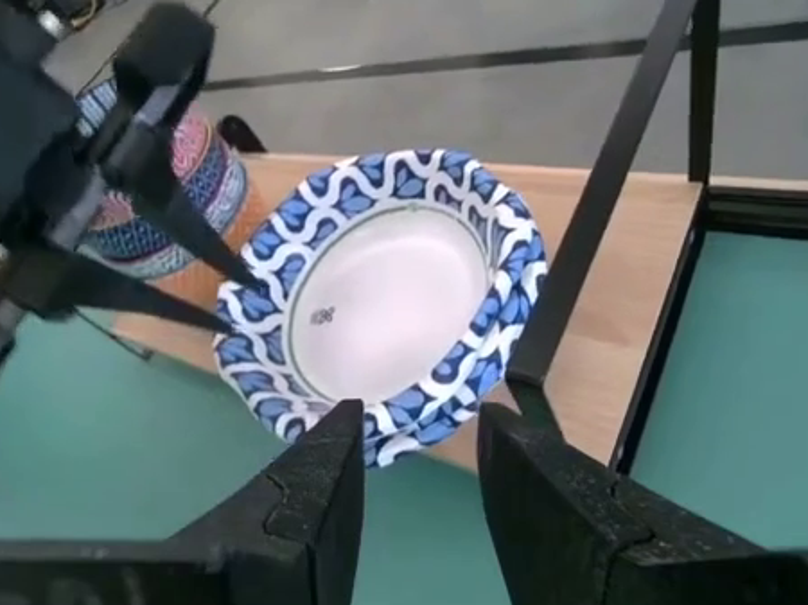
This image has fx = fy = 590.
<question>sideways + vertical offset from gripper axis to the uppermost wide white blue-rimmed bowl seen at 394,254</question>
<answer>Right 4 mm, down 24 mm</answer>
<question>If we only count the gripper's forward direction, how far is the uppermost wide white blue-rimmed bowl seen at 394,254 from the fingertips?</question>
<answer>238 mm</answer>
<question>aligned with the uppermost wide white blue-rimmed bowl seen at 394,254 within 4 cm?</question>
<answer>Yep</answer>
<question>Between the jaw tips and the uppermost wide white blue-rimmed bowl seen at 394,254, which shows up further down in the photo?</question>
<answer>The jaw tips</answer>
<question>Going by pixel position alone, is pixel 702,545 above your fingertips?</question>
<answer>Nope</answer>
